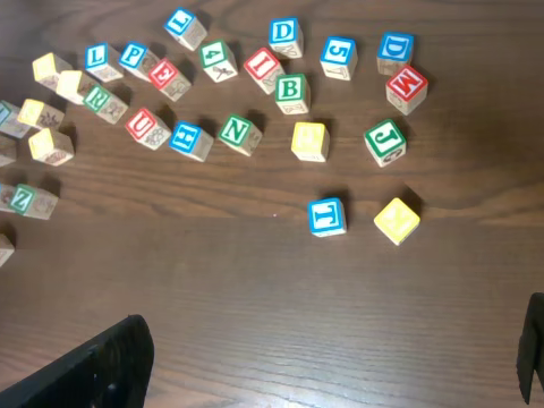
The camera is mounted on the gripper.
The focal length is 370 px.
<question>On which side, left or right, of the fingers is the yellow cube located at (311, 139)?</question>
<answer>left</answer>
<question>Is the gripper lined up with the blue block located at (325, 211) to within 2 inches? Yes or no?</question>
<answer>no</answer>
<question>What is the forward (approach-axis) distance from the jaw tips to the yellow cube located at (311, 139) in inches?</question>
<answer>11.1 inches</answer>
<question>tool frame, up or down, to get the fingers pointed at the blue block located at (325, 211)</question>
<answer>down</answer>
